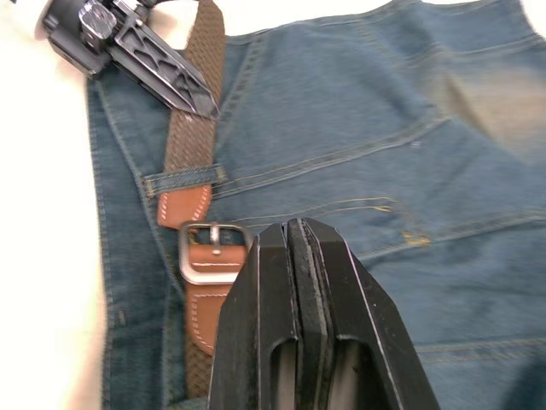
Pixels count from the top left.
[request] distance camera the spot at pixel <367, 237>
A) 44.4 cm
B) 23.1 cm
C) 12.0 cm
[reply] B
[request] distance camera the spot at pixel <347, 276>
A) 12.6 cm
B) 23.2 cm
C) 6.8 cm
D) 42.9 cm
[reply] C
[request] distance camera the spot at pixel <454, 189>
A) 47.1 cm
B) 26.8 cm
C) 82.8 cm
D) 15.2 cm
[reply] B
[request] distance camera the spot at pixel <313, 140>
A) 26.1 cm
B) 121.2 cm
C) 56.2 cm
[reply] A
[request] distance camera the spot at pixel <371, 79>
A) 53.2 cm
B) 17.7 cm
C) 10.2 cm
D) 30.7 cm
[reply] D
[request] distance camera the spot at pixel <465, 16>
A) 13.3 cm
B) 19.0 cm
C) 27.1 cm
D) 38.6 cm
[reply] D
